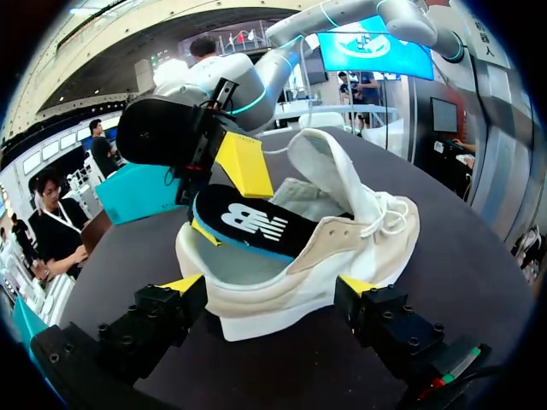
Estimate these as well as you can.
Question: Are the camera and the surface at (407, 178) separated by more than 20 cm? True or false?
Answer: true

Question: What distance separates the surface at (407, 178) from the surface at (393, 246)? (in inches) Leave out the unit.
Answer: 12.4

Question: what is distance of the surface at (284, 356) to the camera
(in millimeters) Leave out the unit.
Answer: 131

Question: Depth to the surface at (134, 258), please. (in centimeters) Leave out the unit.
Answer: 27.9

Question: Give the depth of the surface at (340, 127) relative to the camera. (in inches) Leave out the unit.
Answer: 55.8

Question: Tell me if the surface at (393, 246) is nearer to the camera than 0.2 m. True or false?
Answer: true

